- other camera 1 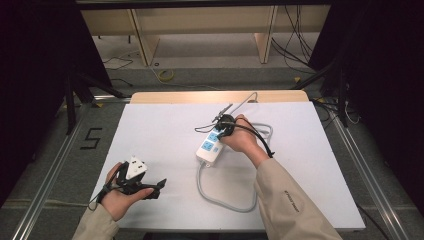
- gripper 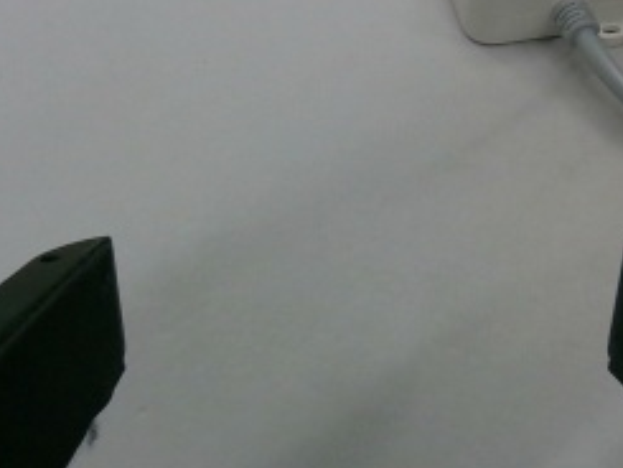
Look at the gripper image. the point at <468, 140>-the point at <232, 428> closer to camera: The point at <232, 428>
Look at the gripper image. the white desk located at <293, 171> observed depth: 19.8 cm
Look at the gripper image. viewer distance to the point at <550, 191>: 18.0 cm
